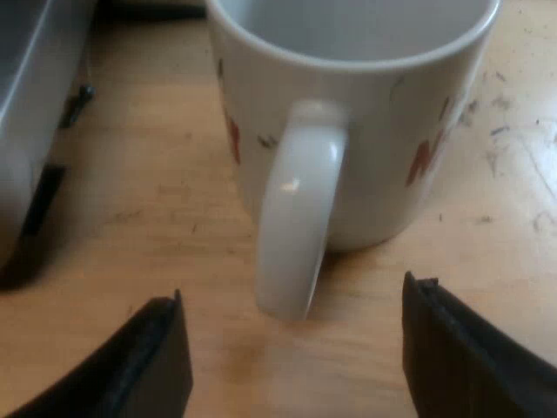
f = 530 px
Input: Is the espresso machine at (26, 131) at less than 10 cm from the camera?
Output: no
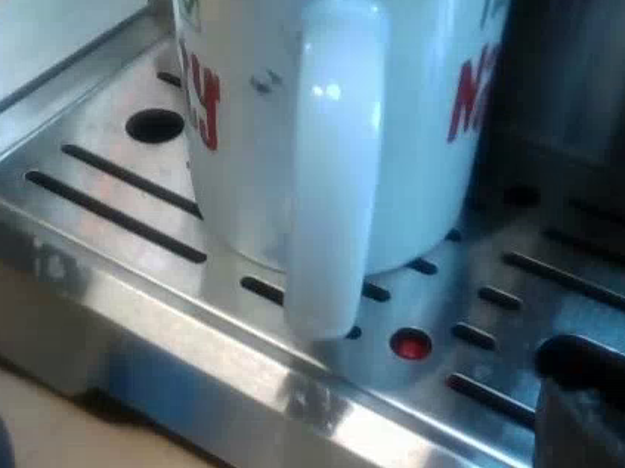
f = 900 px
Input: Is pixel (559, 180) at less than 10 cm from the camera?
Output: no
